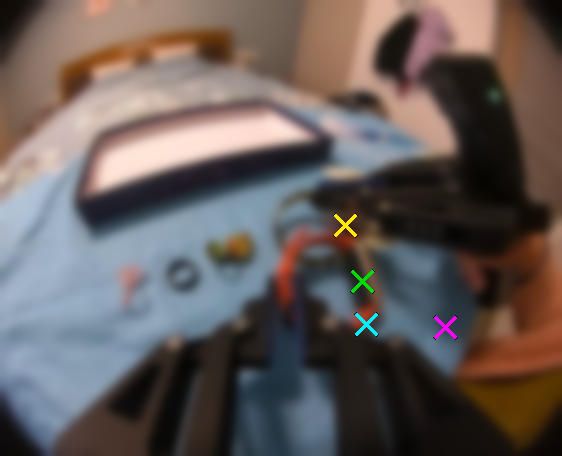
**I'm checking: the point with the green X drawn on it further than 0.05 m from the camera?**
yes

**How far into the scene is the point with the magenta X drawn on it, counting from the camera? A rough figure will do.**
roughly 0.13 m

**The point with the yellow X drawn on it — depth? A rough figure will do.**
roughly 0.18 m

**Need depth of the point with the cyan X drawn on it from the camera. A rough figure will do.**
roughly 0.13 m

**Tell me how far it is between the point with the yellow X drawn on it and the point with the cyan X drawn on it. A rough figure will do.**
roughly 0.09 m

